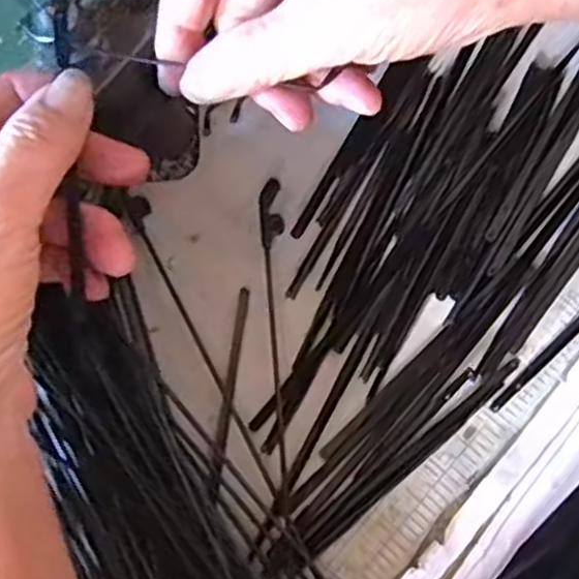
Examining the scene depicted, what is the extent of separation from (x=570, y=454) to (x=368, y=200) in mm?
119

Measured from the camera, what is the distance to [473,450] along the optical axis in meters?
0.264

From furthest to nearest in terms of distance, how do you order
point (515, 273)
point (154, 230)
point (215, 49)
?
1. point (154, 230)
2. point (515, 273)
3. point (215, 49)

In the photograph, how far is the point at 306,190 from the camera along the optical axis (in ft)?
0.968

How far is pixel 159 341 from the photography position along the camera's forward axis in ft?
0.968

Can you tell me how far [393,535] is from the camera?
0.866 ft

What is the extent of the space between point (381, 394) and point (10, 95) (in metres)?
0.156

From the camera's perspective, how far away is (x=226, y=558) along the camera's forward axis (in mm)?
262

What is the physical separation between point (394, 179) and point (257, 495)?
0.125m

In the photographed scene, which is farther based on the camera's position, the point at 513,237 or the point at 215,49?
the point at 513,237

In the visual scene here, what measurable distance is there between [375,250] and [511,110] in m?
0.077

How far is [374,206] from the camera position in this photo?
0.949ft

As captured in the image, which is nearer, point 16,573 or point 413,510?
point 16,573

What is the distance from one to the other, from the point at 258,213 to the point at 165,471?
0.329ft

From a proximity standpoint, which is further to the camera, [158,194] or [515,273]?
[158,194]

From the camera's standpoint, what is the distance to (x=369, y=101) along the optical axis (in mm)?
257

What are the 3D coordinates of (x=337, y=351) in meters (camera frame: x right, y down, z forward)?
(0.018, 0.022, 0.279)

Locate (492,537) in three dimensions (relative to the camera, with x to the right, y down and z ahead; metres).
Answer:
(0.069, 0.084, 0.255)

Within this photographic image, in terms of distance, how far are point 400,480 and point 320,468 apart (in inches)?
1.13

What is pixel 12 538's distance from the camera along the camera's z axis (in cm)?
20.9

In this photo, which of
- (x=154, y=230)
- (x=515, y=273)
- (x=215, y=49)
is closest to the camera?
(x=215, y=49)

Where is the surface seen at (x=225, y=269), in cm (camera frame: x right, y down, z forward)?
(-2.3, -0.8, 29.4)

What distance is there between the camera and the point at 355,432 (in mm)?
273
